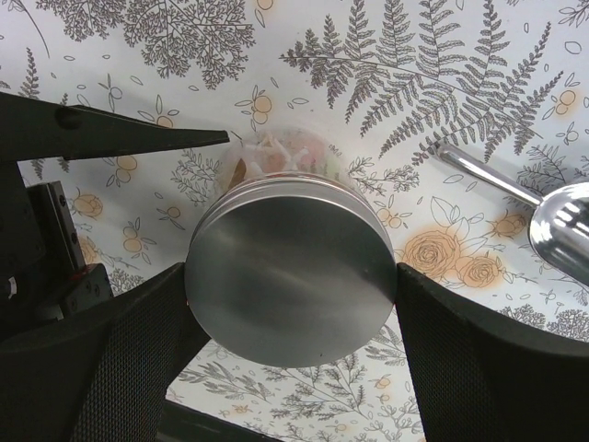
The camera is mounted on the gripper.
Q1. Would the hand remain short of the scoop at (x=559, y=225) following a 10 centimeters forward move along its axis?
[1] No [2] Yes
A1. 1

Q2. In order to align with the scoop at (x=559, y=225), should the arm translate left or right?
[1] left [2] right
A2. 2

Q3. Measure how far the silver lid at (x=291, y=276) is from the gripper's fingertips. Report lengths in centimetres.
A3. 1.4 centimeters

